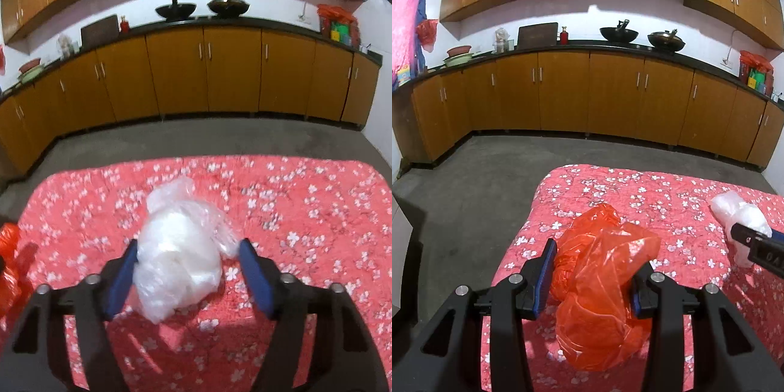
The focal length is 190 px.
<question>What's the depth to the spot at pixel (136, 63)?
[A] 215.5 cm [B] 20.9 cm [C] 99.0 cm [D] 45.5 cm</question>
<answer>C</answer>
<question>What is the depth separation between the white translucent plastic bag @ (179, 265) and the cloth @ (342, 211), the farther of the two?
[A] 3.1 cm [B] 12.4 cm [C] 24.5 cm [D] 6.2 cm</question>
<answer>D</answer>
<question>I need to know: is the spot at pixel (212, 215) nearer the camera than the spot at pixel (296, 232) is?
[A] No [B] Yes</question>
<answer>B</answer>
<question>From this vantage point, how far off is the spot at pixel (233, 103)?
[A] 75.8 cm [B] 122.3 cm [C] 197.4 cm</question>
<answer>B</answer>
<question>Need the camera-distance difference: the spot at pixel (231, 119) minus the spot at pixel (232, 346).
[A] 122.1 cm [B] 68.2 cm [C] 38.1 cm [D] 218.7 cm</question>
<answer>A</answer>
